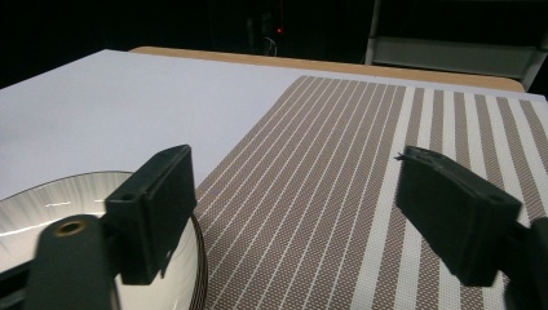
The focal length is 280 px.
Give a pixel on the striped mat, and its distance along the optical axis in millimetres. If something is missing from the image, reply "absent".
(362, 194), 229 millimeters

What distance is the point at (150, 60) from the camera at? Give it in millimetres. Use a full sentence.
The range from the camera to the point at (150, 60) is 551 millimeters.

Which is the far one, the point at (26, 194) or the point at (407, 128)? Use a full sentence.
Of the point at (26, 194) and the point at (407, 128), the one with the larger depth is the point at (407, 128).

